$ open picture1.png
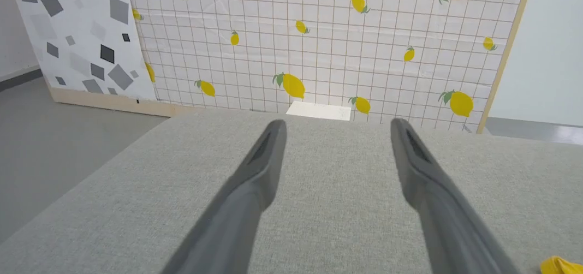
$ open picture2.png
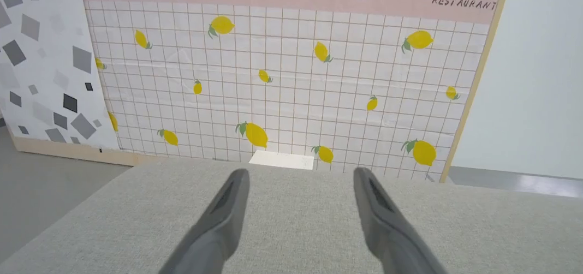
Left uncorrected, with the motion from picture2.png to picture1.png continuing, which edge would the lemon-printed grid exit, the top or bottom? top
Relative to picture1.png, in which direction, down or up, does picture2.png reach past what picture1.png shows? up
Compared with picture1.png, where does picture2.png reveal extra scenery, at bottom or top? top
